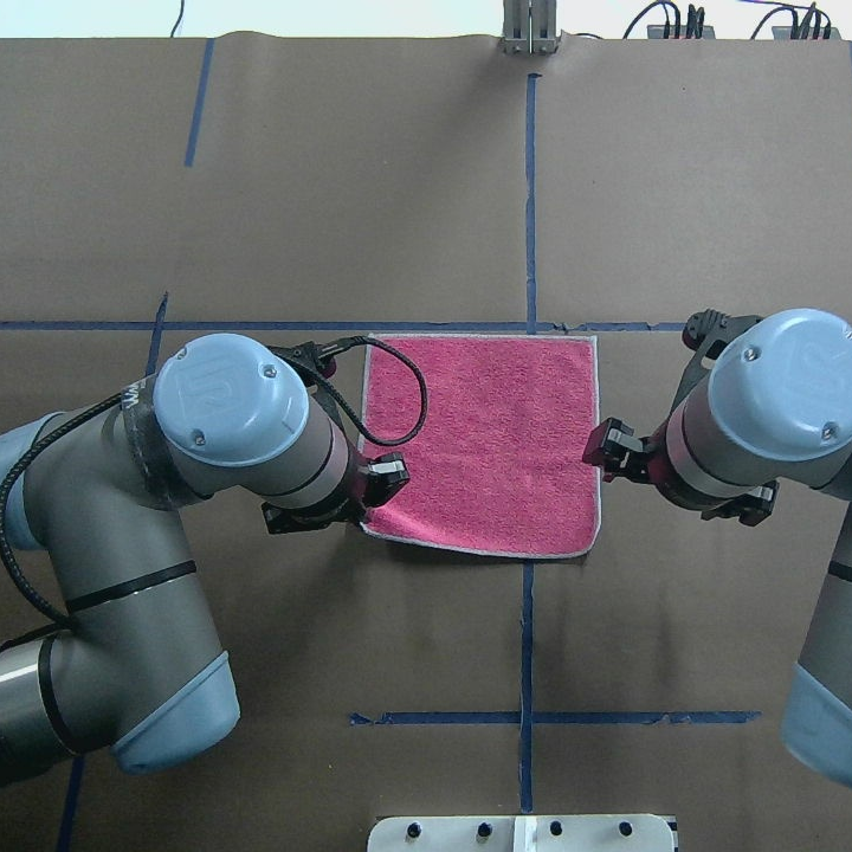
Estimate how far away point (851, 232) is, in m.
0.943
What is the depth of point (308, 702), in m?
0.760
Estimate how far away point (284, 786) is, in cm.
73.4
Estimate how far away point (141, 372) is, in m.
0.868
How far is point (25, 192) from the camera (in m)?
0.949
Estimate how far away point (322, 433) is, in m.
0.551
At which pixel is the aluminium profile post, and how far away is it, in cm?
(528, 27), 99.2 cm
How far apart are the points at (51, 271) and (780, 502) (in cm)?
82.7
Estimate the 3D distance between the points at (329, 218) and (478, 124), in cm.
21.2
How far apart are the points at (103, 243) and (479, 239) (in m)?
0.423
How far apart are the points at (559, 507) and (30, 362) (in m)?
0.582
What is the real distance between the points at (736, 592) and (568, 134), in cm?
56.4
